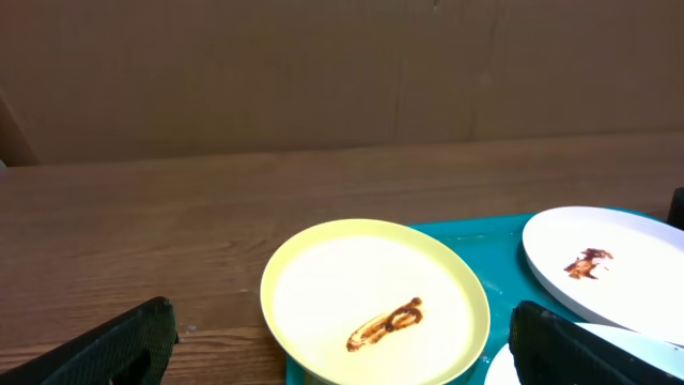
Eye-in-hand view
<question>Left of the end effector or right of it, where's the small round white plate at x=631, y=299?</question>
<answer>Right.</answer>
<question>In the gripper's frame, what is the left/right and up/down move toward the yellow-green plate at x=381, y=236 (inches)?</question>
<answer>Right 1.5 inches and down 4.9 inches.</answer>
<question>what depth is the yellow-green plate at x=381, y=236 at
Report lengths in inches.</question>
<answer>14.1 inches.</answer>
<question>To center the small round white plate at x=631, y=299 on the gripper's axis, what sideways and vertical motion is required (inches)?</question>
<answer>Right 9.9 inches and down 5.6 inches.</answer>
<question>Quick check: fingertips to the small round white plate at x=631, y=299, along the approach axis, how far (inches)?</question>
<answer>6.2 inches.</answer>
